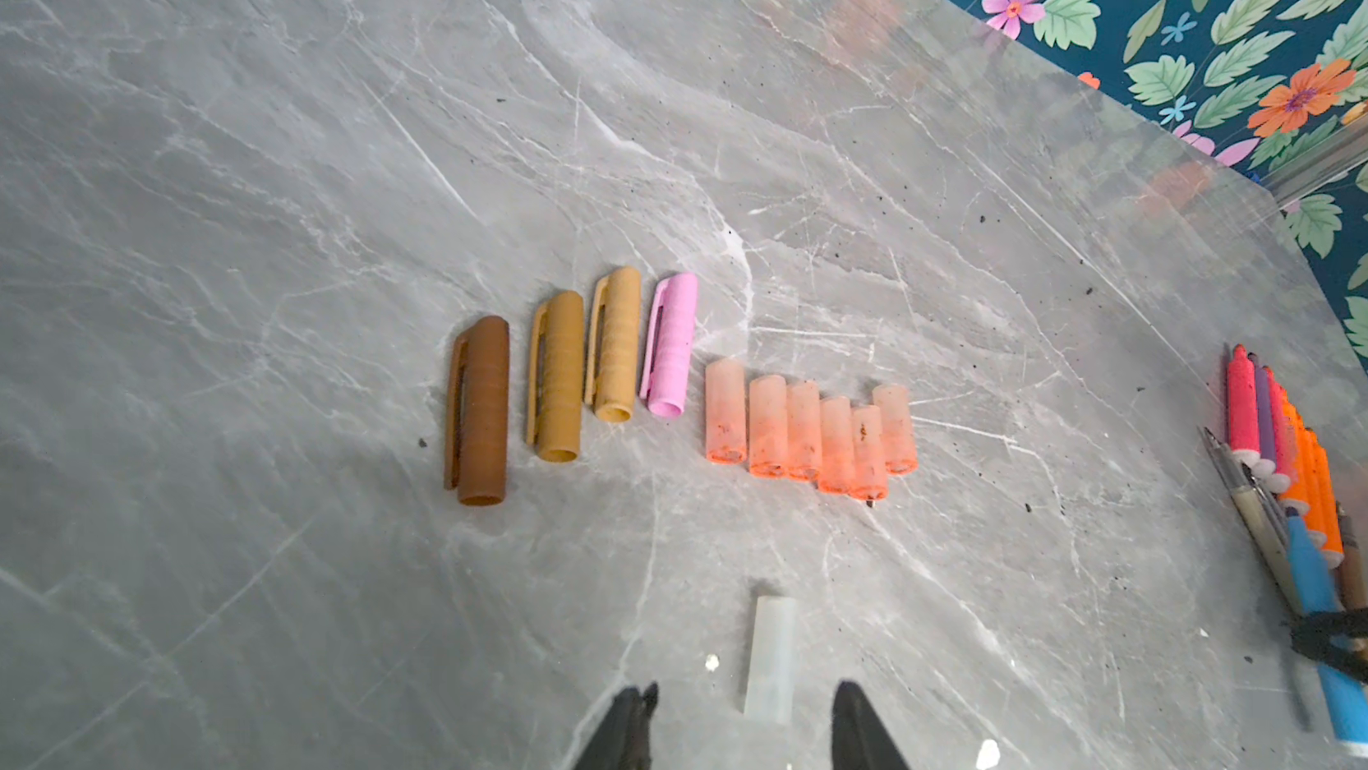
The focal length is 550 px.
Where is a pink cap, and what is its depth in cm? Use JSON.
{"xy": [669, 343], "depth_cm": 21.0}
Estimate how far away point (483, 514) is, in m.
0.169
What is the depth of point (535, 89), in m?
0.241
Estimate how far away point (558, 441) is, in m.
0.178
